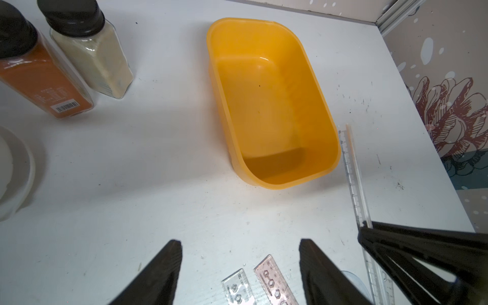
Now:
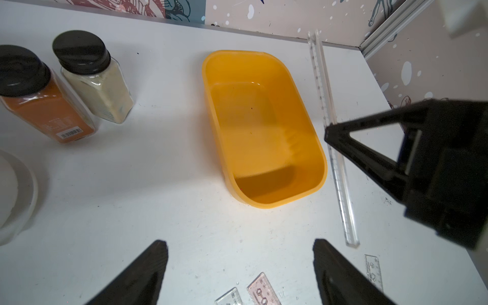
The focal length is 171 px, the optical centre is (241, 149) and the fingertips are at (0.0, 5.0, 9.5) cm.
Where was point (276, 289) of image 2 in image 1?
[283, 271]
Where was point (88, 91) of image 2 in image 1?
[82, 59]
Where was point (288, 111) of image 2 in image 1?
[299, 89]
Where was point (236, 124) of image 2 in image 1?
[243, 102]
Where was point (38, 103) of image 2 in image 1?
[26, 68]
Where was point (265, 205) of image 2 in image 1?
[275, 186]
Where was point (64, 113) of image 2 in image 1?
[57, 83]
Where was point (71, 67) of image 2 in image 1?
[59, 27]
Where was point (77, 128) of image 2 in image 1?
[73, 101]
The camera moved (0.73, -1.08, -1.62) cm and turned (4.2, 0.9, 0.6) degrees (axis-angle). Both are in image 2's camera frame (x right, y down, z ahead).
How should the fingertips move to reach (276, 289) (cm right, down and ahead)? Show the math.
Match in image 1: (283, 271)
Lens distortion: small
Without the rotation = (283, 271) rotated by (-4.2, -0.9, -0.6) degrees = (284, 290)
Disparity in x = 284 - 276 = 8 px, too small to triangulate
Depth by eye ≈ 24.6 cm
Right of the camera ≈ 5.0 cm
Down from the camera ≈ 19.0 cm
Offset = (right, down, depth) - fingertips = (5.0, 19.0, 24.6) - (0.0, 5.0, 9.5) = (5.0, 14.0, 15.1) cm
Between the fingers? no
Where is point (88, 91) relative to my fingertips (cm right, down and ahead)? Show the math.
Match in image 1: (82, 59)
Lens distortion: small
Without the rotation = (82, 59) rotated by (-4.2, -0.9, -0.6) degrees = (82, 75)
Disparity in y = 75 - 91 = -16 px
Pixels from centre = 75 - 149 = -74 px
Depth = (focal length × move down - pixels from centre × move ahead) / disparity = (171 × (-1.08) - (-74) × (-1.62)) / (-16) = (-184.68 - 119.88) / (-16) = -304.56 / (-16) = 19.0 cm
Right of the camera ≈ -17.0 cm
Down from the camera ≈ -6.0 cm
Offset = (right, down, depth) - fingertips = (-17.0, -6.0, 19.0) - (0.0, 5.0, 9.5) = (-17.0, -11.0, 9.5) cm
Between the fingers? no
